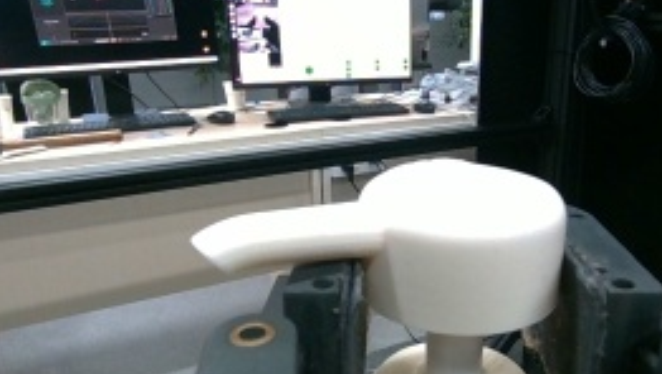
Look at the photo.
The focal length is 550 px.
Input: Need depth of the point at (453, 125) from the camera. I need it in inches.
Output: 49.2
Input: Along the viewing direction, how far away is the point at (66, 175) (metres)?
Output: 0.947
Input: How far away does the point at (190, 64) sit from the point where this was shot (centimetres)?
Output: 178.7
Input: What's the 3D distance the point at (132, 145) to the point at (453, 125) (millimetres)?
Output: 801
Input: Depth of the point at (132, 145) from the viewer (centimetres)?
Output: 145.2
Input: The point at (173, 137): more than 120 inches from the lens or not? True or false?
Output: false
